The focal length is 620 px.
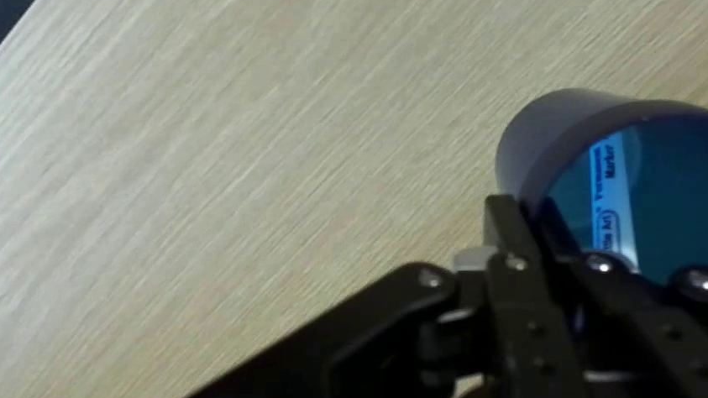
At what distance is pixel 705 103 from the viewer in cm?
34.0

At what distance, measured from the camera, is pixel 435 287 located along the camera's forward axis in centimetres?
11.7

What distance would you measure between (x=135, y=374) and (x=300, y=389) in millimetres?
366

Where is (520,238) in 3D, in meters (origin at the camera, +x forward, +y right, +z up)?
(0.138, 0.038, -0.009)

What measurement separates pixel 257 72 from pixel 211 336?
6.89 inches

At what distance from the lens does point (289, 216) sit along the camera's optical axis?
1.237 ft

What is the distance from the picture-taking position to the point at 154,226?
1.254 ft

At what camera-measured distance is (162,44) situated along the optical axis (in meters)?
0.340

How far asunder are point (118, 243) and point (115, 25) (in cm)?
12.9

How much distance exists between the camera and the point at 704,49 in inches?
12.92

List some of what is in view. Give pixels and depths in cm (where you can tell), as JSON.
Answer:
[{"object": "white marker", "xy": [615, 194], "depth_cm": 17.6}, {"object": "cup", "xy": [548, 128]}]

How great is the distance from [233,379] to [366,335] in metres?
0.022

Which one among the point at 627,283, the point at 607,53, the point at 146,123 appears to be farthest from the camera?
the point at 146,123

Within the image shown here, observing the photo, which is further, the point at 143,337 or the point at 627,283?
the point at 143,337

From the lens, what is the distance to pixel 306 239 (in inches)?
15.06

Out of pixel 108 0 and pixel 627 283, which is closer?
pixel 627 283

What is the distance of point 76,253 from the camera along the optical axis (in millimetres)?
391

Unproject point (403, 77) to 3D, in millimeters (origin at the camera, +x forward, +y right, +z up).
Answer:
(342, 28, 68)
